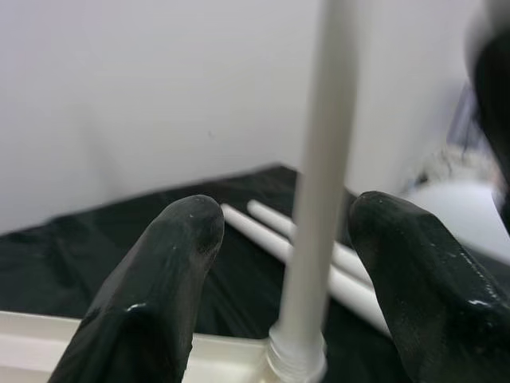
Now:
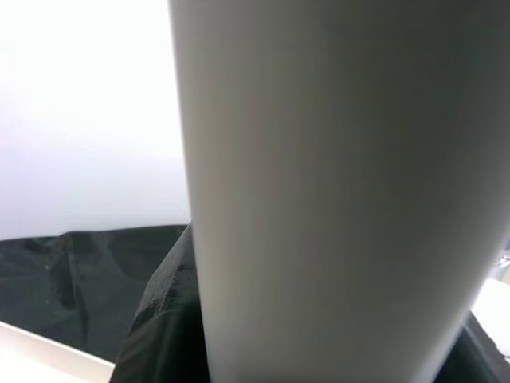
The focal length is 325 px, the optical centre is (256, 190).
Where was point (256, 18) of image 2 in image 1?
out of view
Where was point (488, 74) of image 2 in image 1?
out of view
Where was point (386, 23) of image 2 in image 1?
out of view
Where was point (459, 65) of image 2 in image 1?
out of view
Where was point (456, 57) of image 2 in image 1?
out of view
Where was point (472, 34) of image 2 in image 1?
out of view
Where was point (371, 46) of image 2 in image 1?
out of view
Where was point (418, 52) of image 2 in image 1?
out of view
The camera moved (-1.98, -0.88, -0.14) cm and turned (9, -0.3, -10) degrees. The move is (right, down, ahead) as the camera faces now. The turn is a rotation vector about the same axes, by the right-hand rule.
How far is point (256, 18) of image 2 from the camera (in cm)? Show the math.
Same point in image 1: out of view, so can't triangulate
Depth ≈ 4.5 cm
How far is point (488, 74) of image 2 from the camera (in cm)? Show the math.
Same point in image 1: out of view, so can't triangulate
Depth ≈ 4.4 cm
